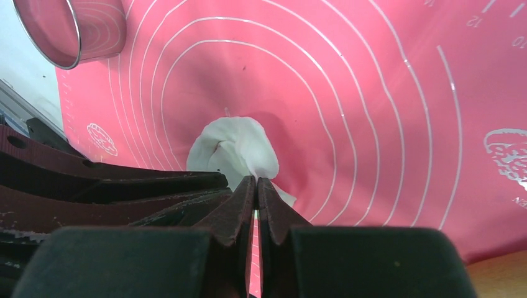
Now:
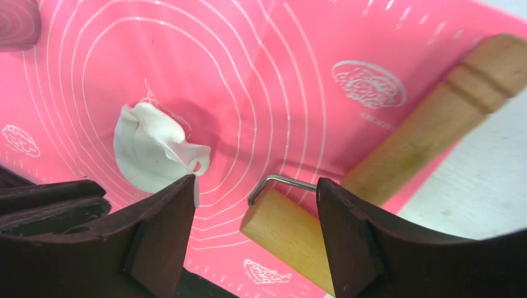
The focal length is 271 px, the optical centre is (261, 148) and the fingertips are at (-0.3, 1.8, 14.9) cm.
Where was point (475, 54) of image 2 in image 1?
out of view
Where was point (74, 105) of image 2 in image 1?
[151, 117]
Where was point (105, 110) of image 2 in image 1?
[182, 128]
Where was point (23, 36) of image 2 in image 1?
[110, 46]
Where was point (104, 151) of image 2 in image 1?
[177, 165]
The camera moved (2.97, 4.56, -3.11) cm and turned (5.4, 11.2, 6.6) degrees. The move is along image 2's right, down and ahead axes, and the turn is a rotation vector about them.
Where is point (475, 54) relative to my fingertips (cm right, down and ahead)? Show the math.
In image 1: out of view, so can't triangulate
Depth by eye ≈ 13.0 cm
Right of the camera ≈ 10.4 cm
Down from the camera ≈ -4.6 cm
From the fingertips = (right, down, depth) − fingertips = (10.4, -4.6, 13.0) − (-0.3, 1.8, 14.9) = (10.7, -6.4, -1.9) cm
Between the fingers? no
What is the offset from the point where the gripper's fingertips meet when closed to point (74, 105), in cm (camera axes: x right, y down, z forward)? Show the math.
In image 1: (151, 117)
Lens distortion: small
Without the rotation = (151, 117) rotated by (-5.4, -11.2, -6.6) degrees = (82, 158)
Parallax in y = 158 − 105 = 53 px
Pixels from centre = 158 − 148 = 10 px
Depth = (focal length × move down − pixels from centre × move ahead) ÷ parallax = (271 × 4.56 − 10 × (-3.11)) ÷ 53 = (1235.76 − (-31.1)) ÷ 53 = 1266.86 ÷ 53 = 23.9 cm
Right of the camera ≈ -16.7 cm
Down from the camera ≈ -3.9 cm
From the fingertips = (right, down, depth) − fingertips = (-16.7, -3.9, 23.9) − (-0.3, 1.8, 14.9) = (-16.4, -5.7, 9.0) cm
Between the fingers? no
